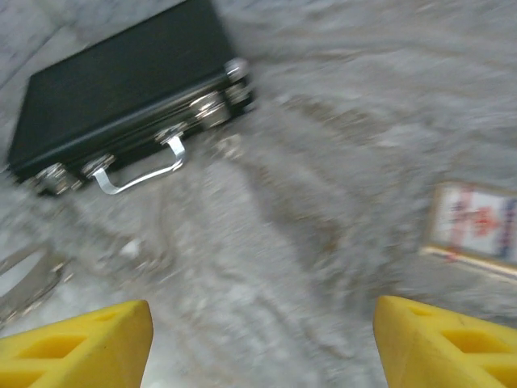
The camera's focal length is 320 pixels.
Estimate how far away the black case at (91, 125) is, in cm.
35.6
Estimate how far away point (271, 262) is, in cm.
26.8
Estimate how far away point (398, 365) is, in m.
0.080
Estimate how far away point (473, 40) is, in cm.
32.9
